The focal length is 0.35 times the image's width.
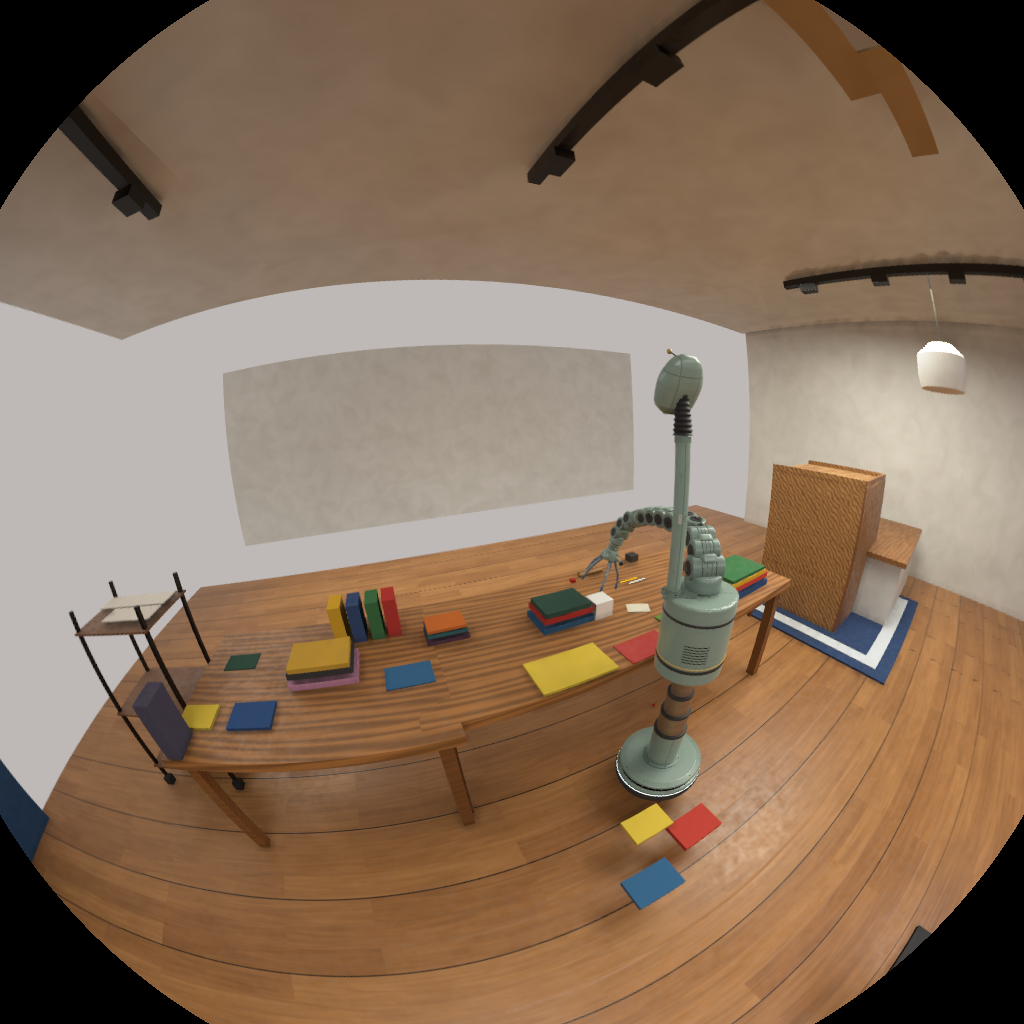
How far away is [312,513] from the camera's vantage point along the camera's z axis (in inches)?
248.49

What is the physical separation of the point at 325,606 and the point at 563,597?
3070mm

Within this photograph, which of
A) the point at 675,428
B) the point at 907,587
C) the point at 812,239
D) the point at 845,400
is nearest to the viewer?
the point at 675,428

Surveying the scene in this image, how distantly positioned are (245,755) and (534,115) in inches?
120.68

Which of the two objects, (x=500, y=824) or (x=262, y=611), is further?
(x=262, y=611)

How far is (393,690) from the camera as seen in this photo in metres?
1.325

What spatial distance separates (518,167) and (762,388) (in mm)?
5488

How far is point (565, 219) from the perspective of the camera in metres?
2.111

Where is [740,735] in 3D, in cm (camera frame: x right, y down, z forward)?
(143.3, 140.2, 162.0)

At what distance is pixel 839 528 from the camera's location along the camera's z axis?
7.175ft

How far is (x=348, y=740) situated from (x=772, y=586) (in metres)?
2.465

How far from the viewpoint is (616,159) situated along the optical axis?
1.312 metres

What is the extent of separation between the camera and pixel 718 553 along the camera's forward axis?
1.139m

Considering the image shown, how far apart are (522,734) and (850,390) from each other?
596.2cm

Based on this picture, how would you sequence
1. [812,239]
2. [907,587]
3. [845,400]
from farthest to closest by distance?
[845,400], [907,587], [812,239]

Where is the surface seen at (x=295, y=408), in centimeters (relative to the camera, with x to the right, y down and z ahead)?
(-411.4, -196.7, 576.7)

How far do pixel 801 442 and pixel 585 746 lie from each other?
5.542 m

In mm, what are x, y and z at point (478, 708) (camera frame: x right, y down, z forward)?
(-128, 754, 1231)

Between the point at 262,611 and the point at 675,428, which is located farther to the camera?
the point at 262,611

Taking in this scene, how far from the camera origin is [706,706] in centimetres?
194.4

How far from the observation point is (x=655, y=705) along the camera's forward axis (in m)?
2.060

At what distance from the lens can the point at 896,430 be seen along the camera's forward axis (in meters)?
2.752

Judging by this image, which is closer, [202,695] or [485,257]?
[202,695]
